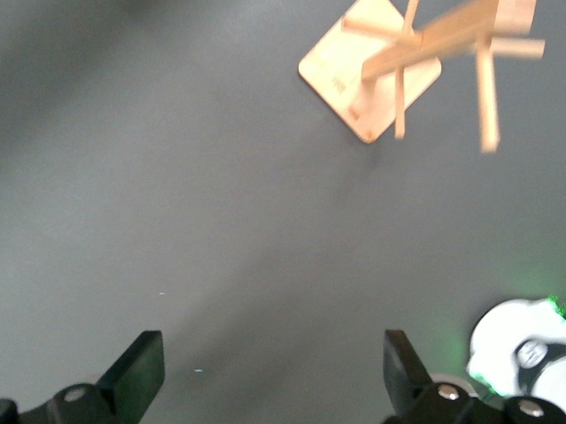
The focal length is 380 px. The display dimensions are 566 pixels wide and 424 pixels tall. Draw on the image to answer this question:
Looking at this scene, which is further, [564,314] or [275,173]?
[564,314]

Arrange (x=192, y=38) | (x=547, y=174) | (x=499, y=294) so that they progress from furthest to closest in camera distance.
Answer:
(x=499, y=294), (x=547, y=174), (x=192, y=38)

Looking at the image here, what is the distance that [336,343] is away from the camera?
666 millimetres

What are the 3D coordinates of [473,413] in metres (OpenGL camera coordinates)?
(0.051, -0.054, -0.098)

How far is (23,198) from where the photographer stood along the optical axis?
0.576 m

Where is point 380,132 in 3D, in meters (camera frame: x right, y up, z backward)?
(0.151, 0.123, -0.579)

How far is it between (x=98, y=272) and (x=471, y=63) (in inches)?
26.50

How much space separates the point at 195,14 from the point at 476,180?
0.506 meters

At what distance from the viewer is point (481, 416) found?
9.9 cm

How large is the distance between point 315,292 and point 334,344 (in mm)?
109

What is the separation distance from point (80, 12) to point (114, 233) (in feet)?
1.054

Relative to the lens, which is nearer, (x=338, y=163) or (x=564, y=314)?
(x=338, y=163)

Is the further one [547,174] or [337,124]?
[547,174]

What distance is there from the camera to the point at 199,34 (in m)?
0.538

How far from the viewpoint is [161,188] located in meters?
0.585

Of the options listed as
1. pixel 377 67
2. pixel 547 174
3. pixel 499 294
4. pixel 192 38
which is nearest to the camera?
pixel 377 67

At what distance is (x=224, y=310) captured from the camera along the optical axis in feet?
2.093

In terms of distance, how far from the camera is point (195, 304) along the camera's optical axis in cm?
63.2

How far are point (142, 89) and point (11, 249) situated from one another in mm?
326

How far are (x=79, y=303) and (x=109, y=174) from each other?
8.80 inches

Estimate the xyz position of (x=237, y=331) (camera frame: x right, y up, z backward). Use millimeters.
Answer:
(-78, -205, -648)

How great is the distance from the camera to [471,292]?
0.659 m

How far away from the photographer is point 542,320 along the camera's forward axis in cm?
63.2
